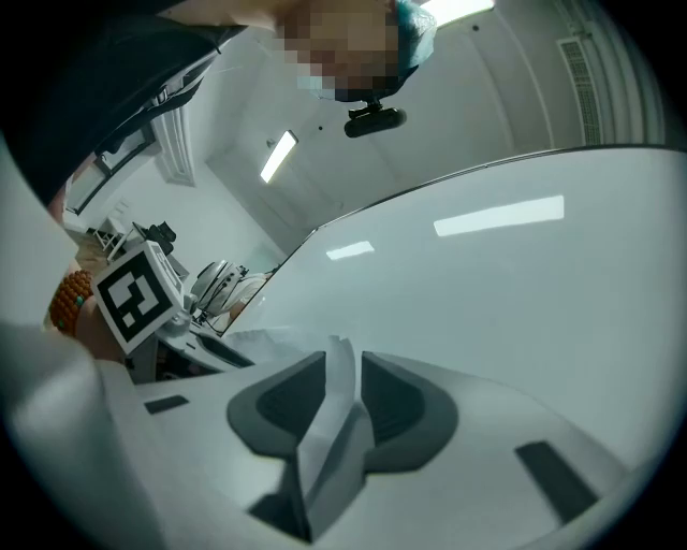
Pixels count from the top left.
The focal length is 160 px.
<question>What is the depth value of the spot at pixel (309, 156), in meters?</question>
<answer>Measured from the camera, the spot at pixel (309, 156) is 2.296m away.</answer>
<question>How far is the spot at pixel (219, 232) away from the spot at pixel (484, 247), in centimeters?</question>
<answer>As the crow flies, the spot at pixel (219, 232) to the spot at pixel (484, 247) is 409.2cm.</answer>
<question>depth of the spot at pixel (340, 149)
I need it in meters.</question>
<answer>The estimated depth of the spot at pixel (340, 149) from the camera is 1.996m.</answer>
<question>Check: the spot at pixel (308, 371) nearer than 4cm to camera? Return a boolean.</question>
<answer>False</answer>
